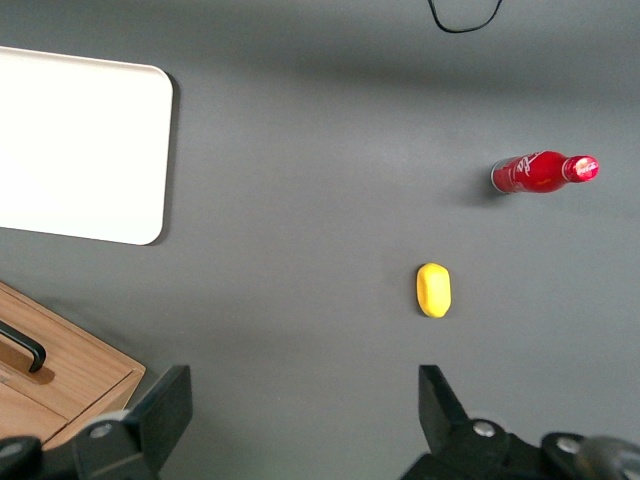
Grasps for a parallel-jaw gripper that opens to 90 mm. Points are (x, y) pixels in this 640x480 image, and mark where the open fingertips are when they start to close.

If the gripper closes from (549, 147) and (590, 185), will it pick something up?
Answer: Yes

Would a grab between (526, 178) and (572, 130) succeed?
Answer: No

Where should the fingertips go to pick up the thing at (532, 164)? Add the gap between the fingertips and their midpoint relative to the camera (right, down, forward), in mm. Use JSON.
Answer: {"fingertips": [[558, 149], [561, 195]], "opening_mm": 52, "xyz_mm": [270, -78, 438]}

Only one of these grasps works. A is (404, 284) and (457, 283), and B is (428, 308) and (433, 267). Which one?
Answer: A

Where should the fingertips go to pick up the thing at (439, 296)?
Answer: [[409, 289], [452, 287]]

